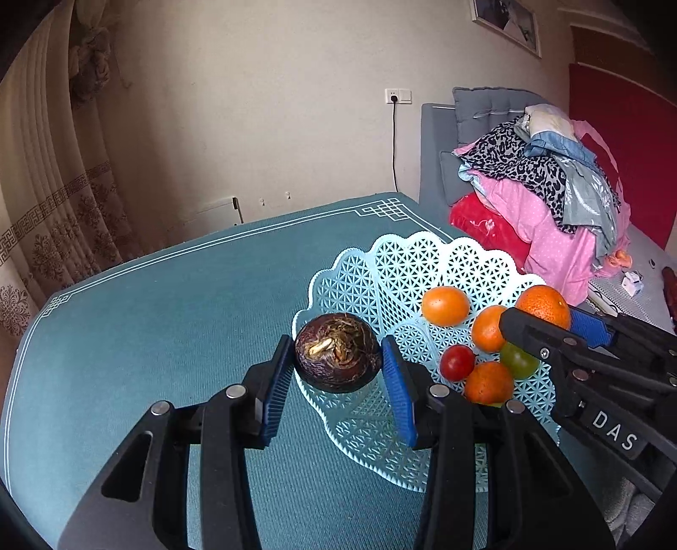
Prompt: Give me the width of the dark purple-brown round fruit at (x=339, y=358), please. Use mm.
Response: 38 millimetres

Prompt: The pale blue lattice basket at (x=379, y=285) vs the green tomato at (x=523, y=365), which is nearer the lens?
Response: the green tomato

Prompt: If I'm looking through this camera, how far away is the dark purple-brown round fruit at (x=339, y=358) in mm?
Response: 105 millimetres

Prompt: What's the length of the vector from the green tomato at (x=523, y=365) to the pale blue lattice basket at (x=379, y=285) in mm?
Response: 143 millimetres

